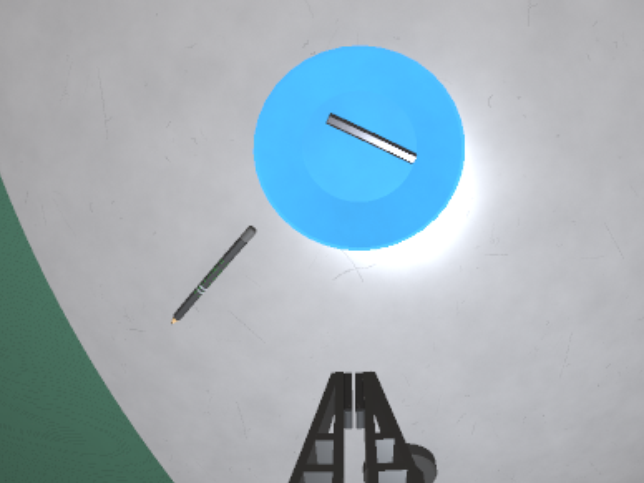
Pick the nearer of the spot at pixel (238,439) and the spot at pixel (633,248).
the spot at pixel (633,248)
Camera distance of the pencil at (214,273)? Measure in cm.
~42.3 cm
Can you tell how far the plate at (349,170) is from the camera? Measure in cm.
~38.0 cm
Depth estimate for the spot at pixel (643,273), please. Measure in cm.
~40.7 cm
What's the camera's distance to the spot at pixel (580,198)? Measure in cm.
~38.0 cm
